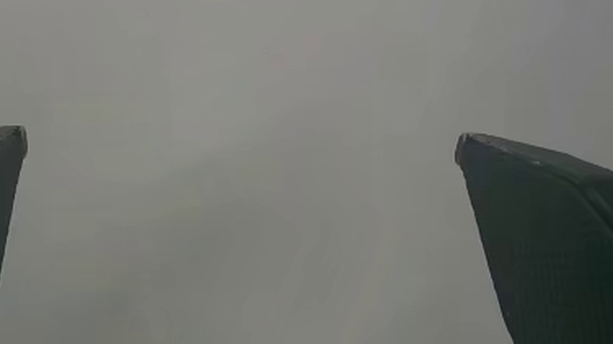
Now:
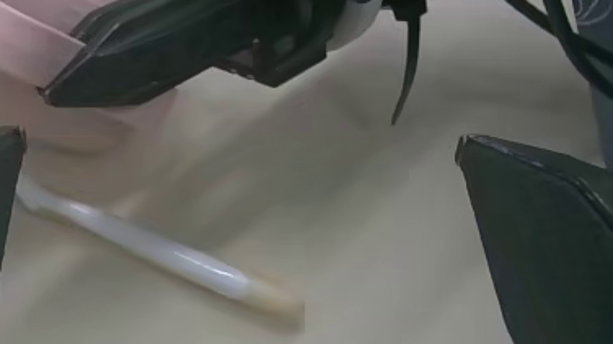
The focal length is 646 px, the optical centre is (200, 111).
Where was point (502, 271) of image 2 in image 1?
on the gripper
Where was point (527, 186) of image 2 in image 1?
on the gripper
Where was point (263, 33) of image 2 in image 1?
out of view
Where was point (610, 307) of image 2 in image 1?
on the gripper
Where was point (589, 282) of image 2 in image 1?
on the gripper
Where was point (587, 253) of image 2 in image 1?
on the gripper
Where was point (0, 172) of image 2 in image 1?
on the gripper
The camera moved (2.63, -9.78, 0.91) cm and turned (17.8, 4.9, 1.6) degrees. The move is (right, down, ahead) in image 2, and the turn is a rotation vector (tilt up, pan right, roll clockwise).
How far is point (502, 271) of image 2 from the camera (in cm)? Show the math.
Same point in image 1: it moves with the camera, so can't triangulate
Depth by eye ~ 9.0 cm
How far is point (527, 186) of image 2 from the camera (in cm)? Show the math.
Same point in image 1: it moves with the camera, so can't triangulate
Depth by eye ~ 8.3 cm
